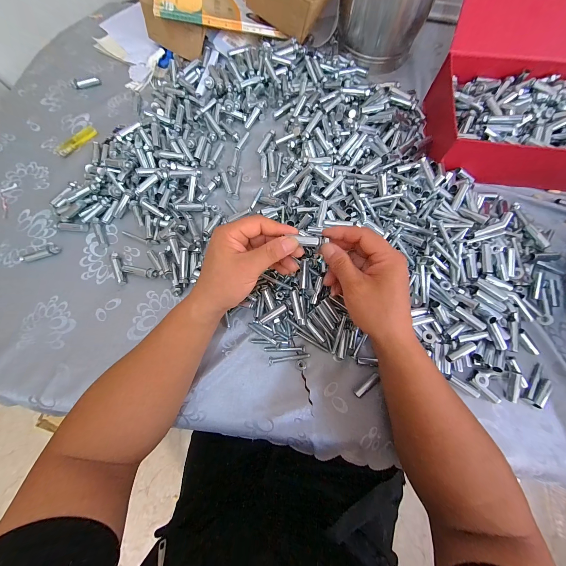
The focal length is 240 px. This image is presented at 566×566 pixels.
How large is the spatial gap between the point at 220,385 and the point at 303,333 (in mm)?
131

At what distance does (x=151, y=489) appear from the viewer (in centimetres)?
91.0

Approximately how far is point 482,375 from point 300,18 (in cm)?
65.1

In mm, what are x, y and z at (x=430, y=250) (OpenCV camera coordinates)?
(202, -45, 326)

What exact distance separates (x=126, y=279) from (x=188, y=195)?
16.1cm

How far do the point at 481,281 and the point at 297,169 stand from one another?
0.31 m

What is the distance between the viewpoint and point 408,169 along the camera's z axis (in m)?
0.36

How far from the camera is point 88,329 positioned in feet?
1.12

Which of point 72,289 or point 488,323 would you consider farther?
point 72,289

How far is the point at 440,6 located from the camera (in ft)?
1.61

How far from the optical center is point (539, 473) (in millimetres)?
291

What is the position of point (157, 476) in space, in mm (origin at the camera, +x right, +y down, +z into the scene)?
(-493, 757, 931)

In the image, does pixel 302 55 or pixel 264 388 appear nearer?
pixel 264 388

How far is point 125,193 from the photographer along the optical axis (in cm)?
38.4

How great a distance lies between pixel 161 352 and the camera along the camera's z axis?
0.26 m

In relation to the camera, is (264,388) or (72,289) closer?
(264,388)

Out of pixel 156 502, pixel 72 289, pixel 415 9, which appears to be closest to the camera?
pixel 72 289

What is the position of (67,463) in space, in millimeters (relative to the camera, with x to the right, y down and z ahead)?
(-202, 169, 223)

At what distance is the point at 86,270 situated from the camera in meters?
0.37

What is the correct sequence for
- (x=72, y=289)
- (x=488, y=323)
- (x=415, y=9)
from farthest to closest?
(x=415, y=9) → (x=72, y=289) → (x=488, y=323)

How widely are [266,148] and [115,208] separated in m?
0.27

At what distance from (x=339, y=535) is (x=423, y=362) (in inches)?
13.76

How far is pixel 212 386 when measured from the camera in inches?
12.38
